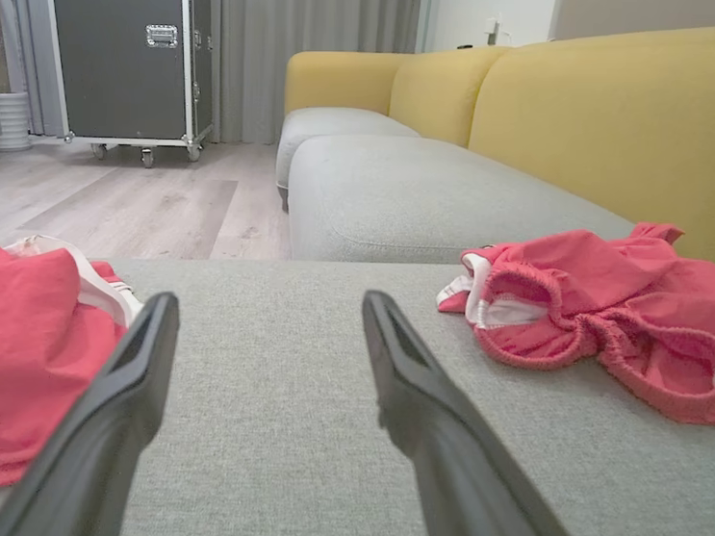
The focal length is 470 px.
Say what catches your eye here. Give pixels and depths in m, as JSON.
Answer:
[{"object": "shorts", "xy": [625, 317], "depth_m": 0.335}]

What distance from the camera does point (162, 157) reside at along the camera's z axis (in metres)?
2.81

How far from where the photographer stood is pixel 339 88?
9.239ft

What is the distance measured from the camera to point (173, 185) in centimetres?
222.5

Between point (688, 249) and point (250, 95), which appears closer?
point (688, 249)

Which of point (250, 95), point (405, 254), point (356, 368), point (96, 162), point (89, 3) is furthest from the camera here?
point (250, 95)

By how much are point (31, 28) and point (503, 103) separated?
10.940ft

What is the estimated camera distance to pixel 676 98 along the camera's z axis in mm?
901

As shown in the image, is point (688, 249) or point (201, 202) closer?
point (688, 249)

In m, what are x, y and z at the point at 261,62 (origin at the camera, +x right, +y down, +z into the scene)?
(-0.713, -1.546, 3.453)

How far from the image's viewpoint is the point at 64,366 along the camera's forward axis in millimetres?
214

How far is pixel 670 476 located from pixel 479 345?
0.13m

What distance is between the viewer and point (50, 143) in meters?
2.94

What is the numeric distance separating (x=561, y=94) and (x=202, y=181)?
5.558 ft

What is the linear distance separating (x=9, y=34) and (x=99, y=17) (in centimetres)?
133.2

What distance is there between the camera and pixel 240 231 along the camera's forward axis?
1.69m

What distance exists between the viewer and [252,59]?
3.44 m

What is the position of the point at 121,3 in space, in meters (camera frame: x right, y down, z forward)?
(-1.180, -1.352, 2.195)
